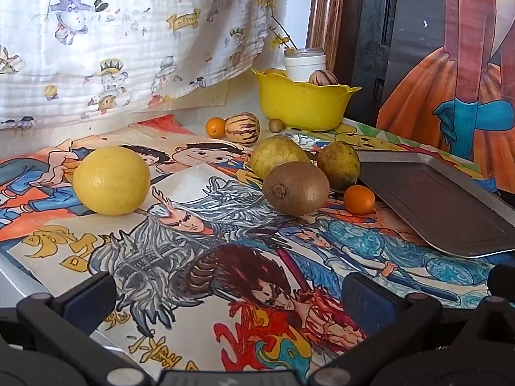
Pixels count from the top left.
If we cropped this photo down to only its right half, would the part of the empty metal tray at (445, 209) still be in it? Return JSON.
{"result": "yes"}
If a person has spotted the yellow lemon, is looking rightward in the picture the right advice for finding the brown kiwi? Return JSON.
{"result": "yes"}
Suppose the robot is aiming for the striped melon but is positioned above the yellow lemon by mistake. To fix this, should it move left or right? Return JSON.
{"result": "right"}
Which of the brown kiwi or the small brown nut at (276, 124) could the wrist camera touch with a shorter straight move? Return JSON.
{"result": "the brown kiwi"}
